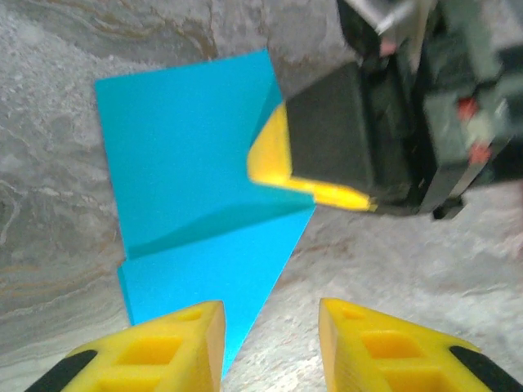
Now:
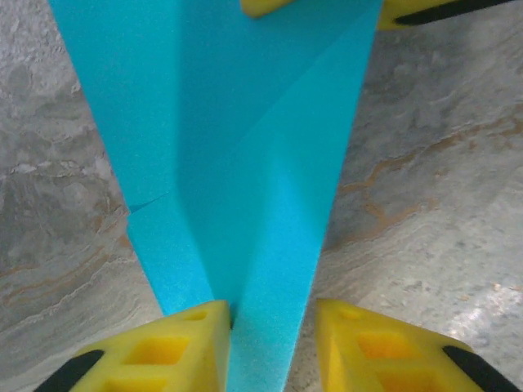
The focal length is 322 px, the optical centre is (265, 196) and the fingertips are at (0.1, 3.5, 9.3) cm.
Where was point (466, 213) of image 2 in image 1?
[318, 285]
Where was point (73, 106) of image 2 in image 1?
[104, 160]
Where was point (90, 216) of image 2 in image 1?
[97, 241]
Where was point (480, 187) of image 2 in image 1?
[326, 273]
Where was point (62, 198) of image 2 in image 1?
[76, 222]
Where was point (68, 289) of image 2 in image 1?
[62, 291]
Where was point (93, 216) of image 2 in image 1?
[99, 241]
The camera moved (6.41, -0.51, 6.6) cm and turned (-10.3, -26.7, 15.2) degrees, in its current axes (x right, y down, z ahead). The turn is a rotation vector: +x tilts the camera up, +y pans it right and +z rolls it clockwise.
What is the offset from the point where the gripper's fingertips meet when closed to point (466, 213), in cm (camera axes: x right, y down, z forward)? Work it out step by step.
Match in image 1: (318, 285)
Lens distortion: small
With the camera's turn undone = (318, 285) rotated by (10.3, 26.7, -15.2) degrees = (513, 195)
Parallax in x = 513 - 466 = 47 px
Pixels from centre = 513 - 265 = 248 px
Depth = (focal length · move right - pixels from centre · move ahead) / parallax = (322 · 6.41 - 248 · 6.6) / 47 = (2064.02 - 1636.8) / 47 = 427.22 / 47 = 9.1 cm
Right of the camera = (x - centre x) · depth / focal length = (466 - 265) · 9.1 / 322 = 5.7 cm
Down from the camera = (y - centre y) · depth / focal length = (213 - 196) · 9.1 / 322 = 0.5 cm
From the fingertips = (right, down, depth) - fingertips = (5.7, 0.5, 9.1) - (0.1, 3.5, 9.3) = (5.6, -3.0, -0.2) cm
Would closing now pinch that exact spot? no
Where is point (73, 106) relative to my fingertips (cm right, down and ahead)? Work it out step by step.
Match in image 1: (104, 160)
Lens distortion: small
With the camera's turn undone = (104, 160) rotated by (10.3, 26.7, -15.2) degrees = (252, 128)
Parallax in x = 252 - 73 = 179 px
Pixels from centre = 252 - 265 = -13 px
Depth = (focal length · move right - pixels from centre · move ahead) / parallax = (322 · 6.41 - (-13) · 6.6) / 179 = (2064.02 - (-85.8)) / 179 = 2149.82 / 179 = 12.0 cm
Right of the camera = (x - centre x) · depth / focal length = (73 - 265) · 12.0 / 322 = -7.2 cm
Down from the camera = (y - centre y) · depth / focal length = (106 - 196) · 12.0 / 322 = -3.4 cm
From the fingertips = (right, down, depth) - fingertips = (-7.2, -3.4, 12.0) - (0.1, 3.5, 9.3) = (-7.3, -6.9, 2.7) cm
Would closing now pinch that exact spot? no
